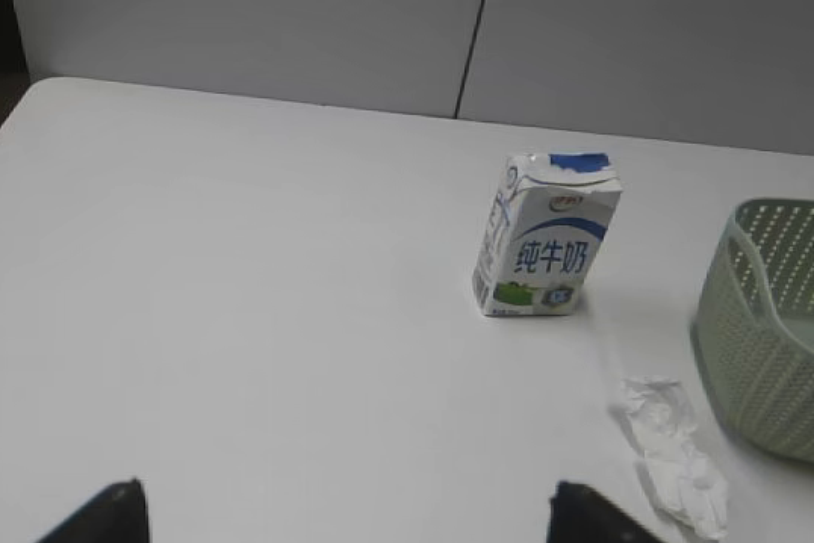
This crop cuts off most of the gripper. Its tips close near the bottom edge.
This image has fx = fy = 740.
How far forward of the tool tip is the basket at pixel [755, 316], along the tool axis?
=> 300 millimeters
distance left right from fingers to the basket?
=> right by 233 millimeters
Quick one: depth of the carton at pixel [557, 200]?
=> 454 millimeters
How far is the carton laterally from where the fingertips are?
=> right by 131 millimeters
